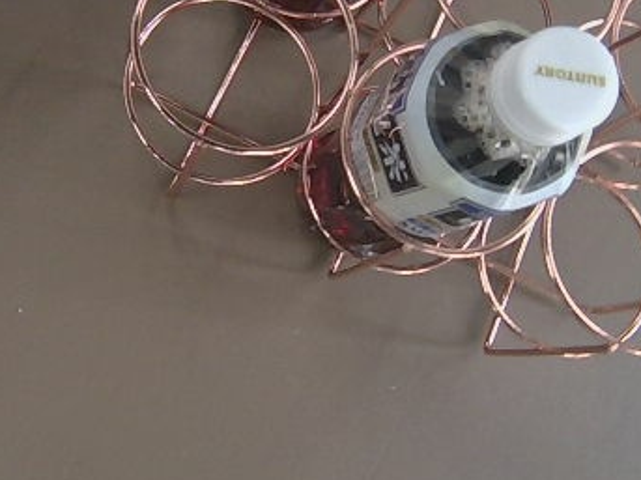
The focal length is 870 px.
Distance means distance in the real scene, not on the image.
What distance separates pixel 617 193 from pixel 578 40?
252mm

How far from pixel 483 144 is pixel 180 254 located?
199mm

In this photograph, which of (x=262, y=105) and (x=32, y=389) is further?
(x=262, y=105)

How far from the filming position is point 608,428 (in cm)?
46.6

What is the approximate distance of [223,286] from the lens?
0.42 meters

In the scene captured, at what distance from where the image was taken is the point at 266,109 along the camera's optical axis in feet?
1.45

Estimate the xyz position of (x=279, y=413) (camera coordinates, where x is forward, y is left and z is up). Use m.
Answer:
(0.422, 0.020, -0.083)

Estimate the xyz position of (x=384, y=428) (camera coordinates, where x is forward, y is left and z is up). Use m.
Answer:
(0.435, -0.031, -0.092)

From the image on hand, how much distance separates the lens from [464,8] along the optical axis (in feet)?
1.57

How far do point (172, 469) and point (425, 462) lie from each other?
0.12m

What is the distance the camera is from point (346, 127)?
336mm

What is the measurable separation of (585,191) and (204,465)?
0.25 meters

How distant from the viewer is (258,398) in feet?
1.38

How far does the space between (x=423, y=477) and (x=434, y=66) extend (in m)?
0.24

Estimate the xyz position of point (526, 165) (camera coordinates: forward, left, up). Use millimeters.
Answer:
(265, -61, 23)

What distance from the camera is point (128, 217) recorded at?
41.5cm

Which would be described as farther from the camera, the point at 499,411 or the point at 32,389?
the point at 499,411

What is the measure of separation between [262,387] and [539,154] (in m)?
0.21

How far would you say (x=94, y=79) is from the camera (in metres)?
0.42

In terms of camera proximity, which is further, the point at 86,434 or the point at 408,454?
the point at 408,454

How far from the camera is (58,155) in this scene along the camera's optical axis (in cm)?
41.1
